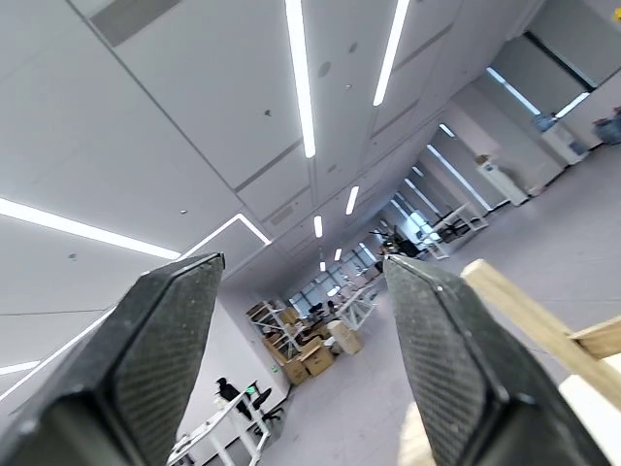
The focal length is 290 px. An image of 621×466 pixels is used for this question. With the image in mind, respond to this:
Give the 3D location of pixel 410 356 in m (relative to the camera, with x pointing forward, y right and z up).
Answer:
(0.082, 0.028, -0.030)

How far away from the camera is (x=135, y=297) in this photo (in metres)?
0.065

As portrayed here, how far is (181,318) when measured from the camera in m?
0.073

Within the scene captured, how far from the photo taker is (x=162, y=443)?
0.064 metres

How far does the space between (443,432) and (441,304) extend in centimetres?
2.8

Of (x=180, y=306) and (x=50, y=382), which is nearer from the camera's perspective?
(x=50, y=382)

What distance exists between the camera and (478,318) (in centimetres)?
6.1

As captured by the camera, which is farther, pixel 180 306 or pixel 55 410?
pixel 180 306

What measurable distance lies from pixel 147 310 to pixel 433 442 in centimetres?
7.2

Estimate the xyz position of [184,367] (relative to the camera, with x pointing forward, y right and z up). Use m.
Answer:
(0.074, -0.032, -0.030)

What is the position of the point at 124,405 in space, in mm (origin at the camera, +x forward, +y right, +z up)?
(52, -33, -28)

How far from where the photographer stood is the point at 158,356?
0.063 meters

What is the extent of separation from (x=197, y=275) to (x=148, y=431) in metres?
0.037

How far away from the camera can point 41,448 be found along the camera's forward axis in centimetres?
4.2

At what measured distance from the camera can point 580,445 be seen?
0.042 meters

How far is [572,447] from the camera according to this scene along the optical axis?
0.042 meters

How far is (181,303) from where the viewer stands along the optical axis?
7.3 centimetres
